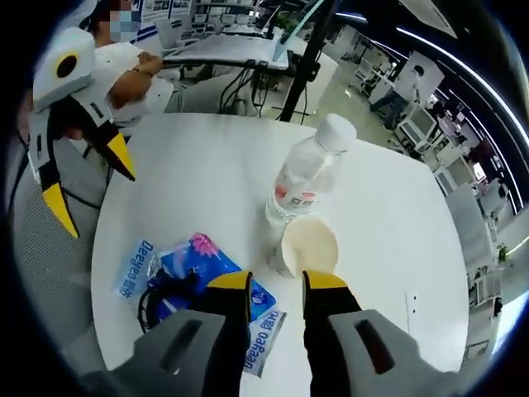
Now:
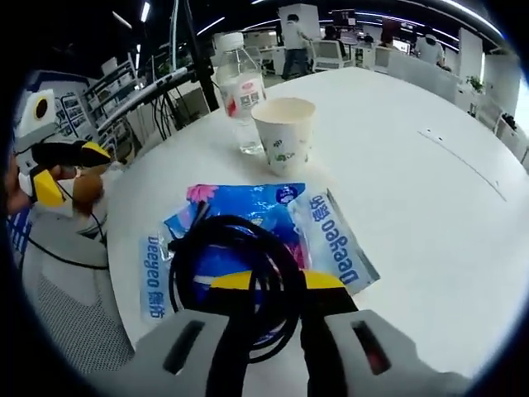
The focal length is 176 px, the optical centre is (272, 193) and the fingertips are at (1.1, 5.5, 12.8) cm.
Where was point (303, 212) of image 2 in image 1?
[257, 316]
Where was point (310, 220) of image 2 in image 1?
[257, 322]
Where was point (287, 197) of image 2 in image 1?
[257, 299]
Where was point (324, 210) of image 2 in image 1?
[270, 325]
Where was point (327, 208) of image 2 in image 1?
[272, 326]
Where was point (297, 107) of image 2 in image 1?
[322, 247]
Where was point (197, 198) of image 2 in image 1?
[197, 247]
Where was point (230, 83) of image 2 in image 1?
[293, 175]
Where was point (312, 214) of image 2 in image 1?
[262, 320]
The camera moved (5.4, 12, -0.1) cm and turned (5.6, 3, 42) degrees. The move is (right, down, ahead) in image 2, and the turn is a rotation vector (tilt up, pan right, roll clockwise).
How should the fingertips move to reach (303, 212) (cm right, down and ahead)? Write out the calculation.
In image 1: (257, 316)
Lens distortion: too large to triangulate
Depth ≈ 15.7 cm
Right of the camera ≈ 2.9 cm
Down from the camera ≈ 1.8 cm
From the fingertips = (right, down, depth) − fingertips = (2.9, 1.8, 15.7) − (1.1, 5.5, 12.8) = (1.8, -3.7, 2.9) cm
Would closing now pinch that exact spot? no
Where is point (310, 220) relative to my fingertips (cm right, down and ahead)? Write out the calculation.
In image 1: (257, 322)
Lens distortion: too large to triangulate
Depth ≈ 15.3 cm
Right of the camera = (x − centre x) × depth / focal length = (310 − 272) × 15.3 / 176 = 3.3 cm
Down from the camera = (y − centre y) × depth / focal length = (220 − 193) × 15.3 / 176 = 2.3 cm
From the fingertips = (right, down, depth) − fingertips = (3.3, 2.3, 15.3) − (1.1, 5.5, 12.8) = (2.2, -3.2, 2.5) cm
Would closing now pinch that exact spot? no
